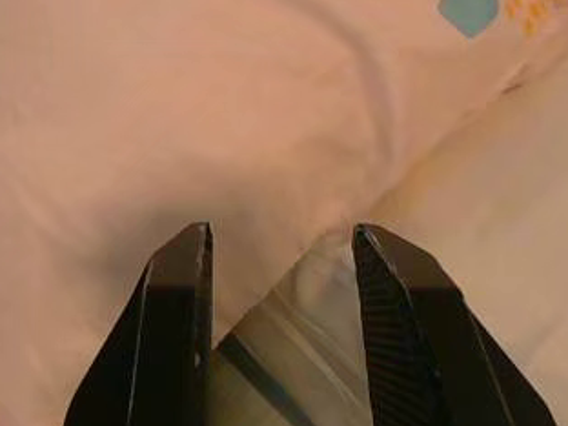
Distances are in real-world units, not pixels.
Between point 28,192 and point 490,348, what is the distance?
160mm

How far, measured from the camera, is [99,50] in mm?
211

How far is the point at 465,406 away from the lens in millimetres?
78

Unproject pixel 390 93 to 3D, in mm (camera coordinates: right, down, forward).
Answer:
(33, -38, 236)

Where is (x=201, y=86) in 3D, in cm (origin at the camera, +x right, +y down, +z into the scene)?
(-2.5, -3.7, 21.7)

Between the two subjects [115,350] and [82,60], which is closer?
[115,350]

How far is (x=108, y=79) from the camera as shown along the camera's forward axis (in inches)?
8.30

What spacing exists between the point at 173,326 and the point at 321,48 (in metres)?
0.16

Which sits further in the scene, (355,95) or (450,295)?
(355,95)

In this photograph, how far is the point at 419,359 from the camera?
0.08 meters

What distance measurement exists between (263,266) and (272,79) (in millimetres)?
59

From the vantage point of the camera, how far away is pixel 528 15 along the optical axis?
263mm

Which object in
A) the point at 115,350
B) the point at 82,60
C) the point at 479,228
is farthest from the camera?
the point at 479,228

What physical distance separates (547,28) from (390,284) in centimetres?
21.0

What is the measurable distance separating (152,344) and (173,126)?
0.459ft

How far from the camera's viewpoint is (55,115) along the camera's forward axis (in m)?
0.21

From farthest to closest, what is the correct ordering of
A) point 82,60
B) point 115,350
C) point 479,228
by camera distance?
1. point 479,228
2. point 82,60
3. point 115,350

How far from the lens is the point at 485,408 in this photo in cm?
7.8

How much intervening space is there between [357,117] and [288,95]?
2.5 centimetres

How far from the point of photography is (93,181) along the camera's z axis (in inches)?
8.31

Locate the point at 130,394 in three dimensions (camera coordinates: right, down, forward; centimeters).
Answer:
(-1.6, 1.9, 7.7)

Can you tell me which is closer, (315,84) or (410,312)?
(410,312)

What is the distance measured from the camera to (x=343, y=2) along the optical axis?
22.8cm
